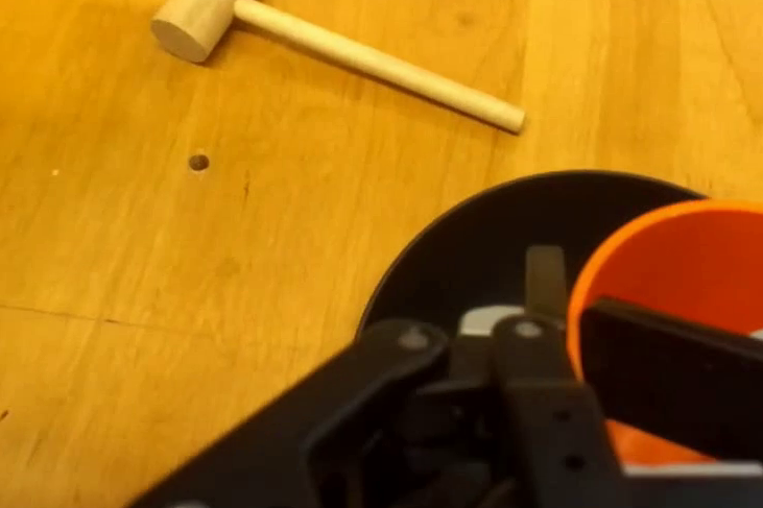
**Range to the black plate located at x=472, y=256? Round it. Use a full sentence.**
Looking through the camera, the black plate located at x=472, y=256 is about 11 in away.

